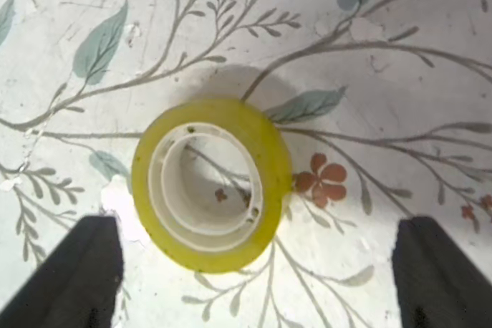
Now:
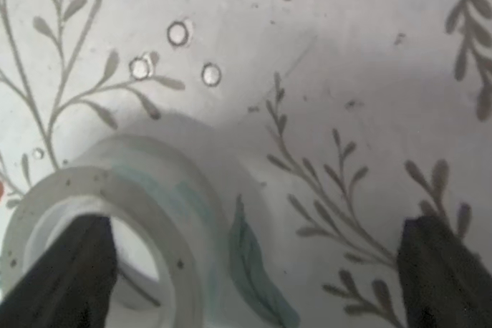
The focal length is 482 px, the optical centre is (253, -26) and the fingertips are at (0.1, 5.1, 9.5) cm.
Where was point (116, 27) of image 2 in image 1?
out of view
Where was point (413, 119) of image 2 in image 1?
[8, 289]
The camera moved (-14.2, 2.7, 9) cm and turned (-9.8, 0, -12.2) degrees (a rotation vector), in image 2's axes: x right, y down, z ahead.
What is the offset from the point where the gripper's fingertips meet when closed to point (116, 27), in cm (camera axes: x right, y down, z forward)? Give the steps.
Match in image 1: out of view, so can't triangulate
Depth ≈ 11.9 cm
Right of the camera = (x − centre x) × depth ÷ focal length = (116 − 253) × 11.9 ÷ 482 = -3.4 cm
Down from the camera = (y − centre y) × depth ÷ focal length = (27 − (-26)) × 11.9 ÷ 482 = 1.3 cm
Offset = (right, down, depth) − fingertips = (-3.4, 1.3, 11.9) − (0.1, 5.1, 9.5) = (-3.5, -3.8, 2.4) cm
Would closing now pinch that exact spot? no
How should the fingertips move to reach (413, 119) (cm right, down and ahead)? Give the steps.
Match in image 1: (8, 289)
Lens distortion: small
Corrected for the turn = (8, 289) rotated by (9.8, 0, 12.2) degrees = (-20, 131)
Shift in x = -20 − 413 = -433 px
Pixels from centre = -20 − 253 = -273 px
Depth = (focal length × move right − pixels from centre × move ahead) ÷ shift = (482 × (-14.2) − (-273) × 9) ÷ (-433) = (-6844.4 − (-2457)) ÷ (-433) = -4387.4 ÷ (-433) = 10.1 cm
Right of the camera ≈ 3.4 cm
Down from the camera ≈ 2.8 cm
Offset = (right, down, depth) − fingertips = (3.4, 2.8, 10.1) − (0.1, 5.1, 9.5) = (3.3, -2.3, 0.6) cm
Would closing now pinch that exact spot? no
